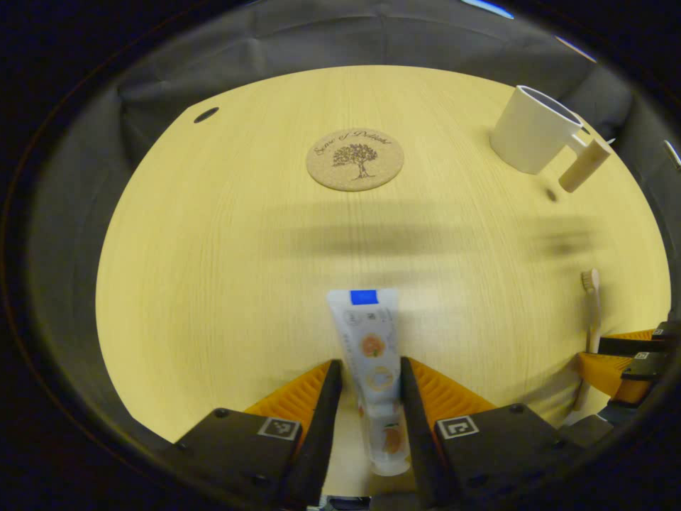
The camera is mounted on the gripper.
What's the depth to the cup near (x=533, y=129)? Tell me briefly. The depth is 124 millimetres.
Between the spot at (x=273, y=173) and the spot at (x=281, y=394), what's closest to the camera? Tell me briefly. The spot at (x=281, y=394) is closer.
How do the spot at (x=361, y=130) and the desk near (x=213, y=241) compare, which is closer to the camera? Tell me briefly. It's the desk near (x=213, y=241).
checking depth order, the spot at (x=469, y=182) or the spot at (x=238, y=392) nearer the camera? Tell me briefly. The spot at (x=238, y=392), it seems.
Depth-wise, the spot at (x=486, y=141) or the spot at (x=391, y=280): which comes first? Tell me briefly. The spot at (x=391, y=280) is closer to the camera.
